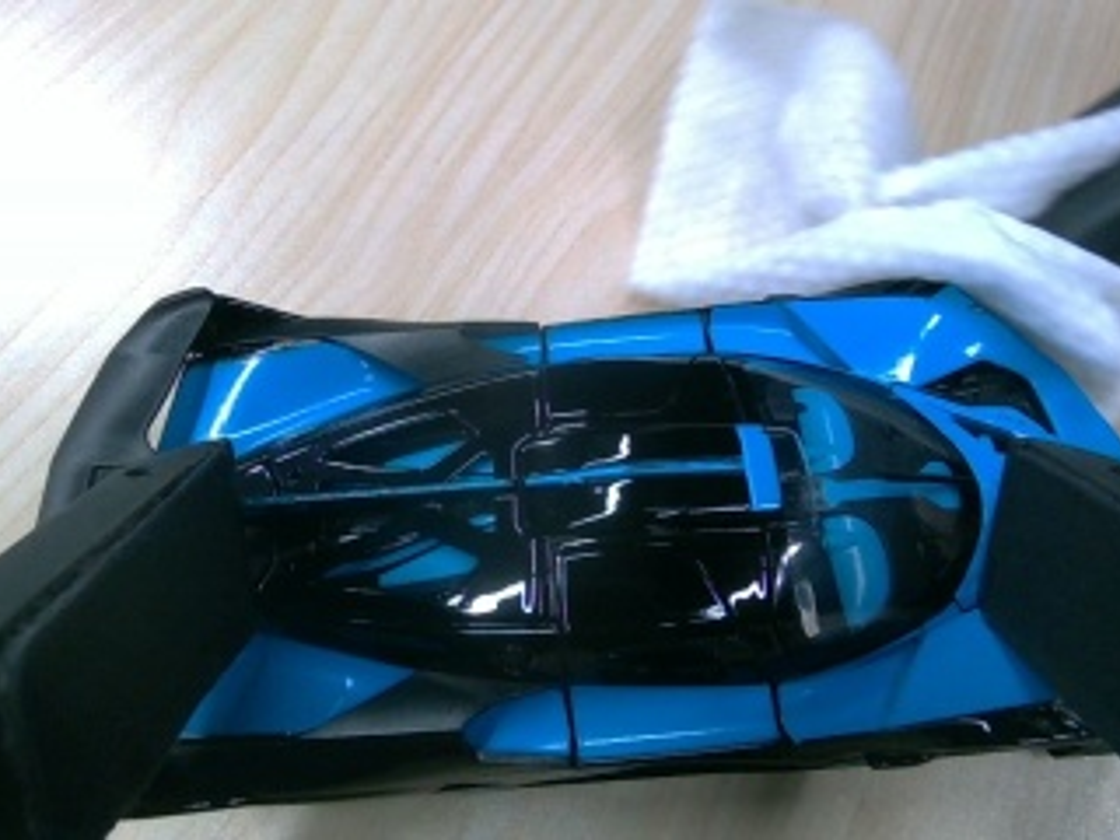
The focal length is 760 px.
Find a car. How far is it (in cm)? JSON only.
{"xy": [617, 530], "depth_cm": 8.4}
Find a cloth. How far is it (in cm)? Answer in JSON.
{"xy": [799, 208], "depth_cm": 14.1}
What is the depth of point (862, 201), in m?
0.13
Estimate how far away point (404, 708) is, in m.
0.08
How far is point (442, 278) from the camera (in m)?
0.15
